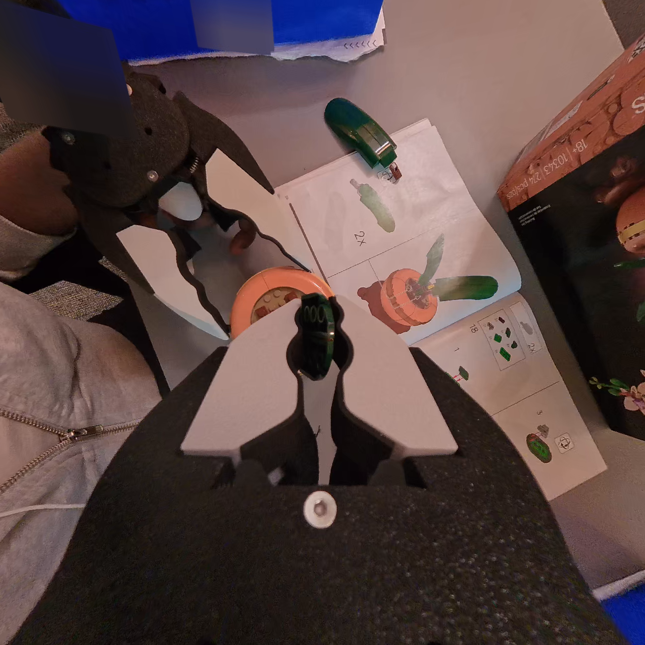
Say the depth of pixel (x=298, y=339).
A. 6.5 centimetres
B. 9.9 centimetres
B
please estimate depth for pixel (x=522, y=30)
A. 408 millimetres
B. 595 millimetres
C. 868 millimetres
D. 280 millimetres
D
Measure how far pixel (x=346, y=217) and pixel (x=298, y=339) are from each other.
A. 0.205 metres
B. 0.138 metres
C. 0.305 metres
A
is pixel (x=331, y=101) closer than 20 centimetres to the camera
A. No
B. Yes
A
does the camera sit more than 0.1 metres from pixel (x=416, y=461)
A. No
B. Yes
A
